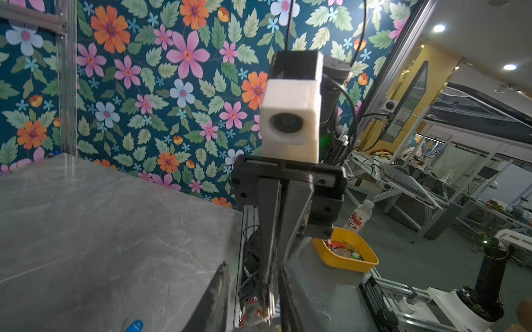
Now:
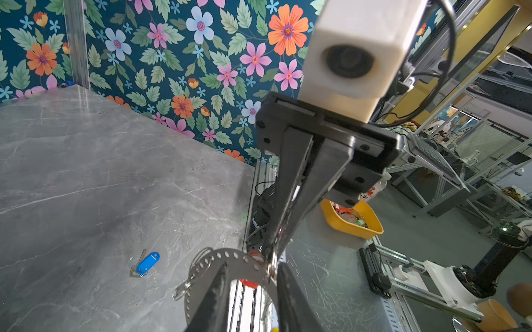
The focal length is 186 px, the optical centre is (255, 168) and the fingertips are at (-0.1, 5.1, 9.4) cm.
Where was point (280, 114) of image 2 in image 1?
[250, 170]
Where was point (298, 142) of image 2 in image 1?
[269, 187]
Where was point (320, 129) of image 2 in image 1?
[284, 174]
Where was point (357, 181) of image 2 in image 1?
[326, 212]
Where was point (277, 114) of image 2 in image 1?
[248, 170]
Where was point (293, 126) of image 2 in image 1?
[263, 176]
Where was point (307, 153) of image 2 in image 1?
[279, 195]
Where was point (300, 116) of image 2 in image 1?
[266, 168]
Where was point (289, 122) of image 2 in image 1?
[259, 174]
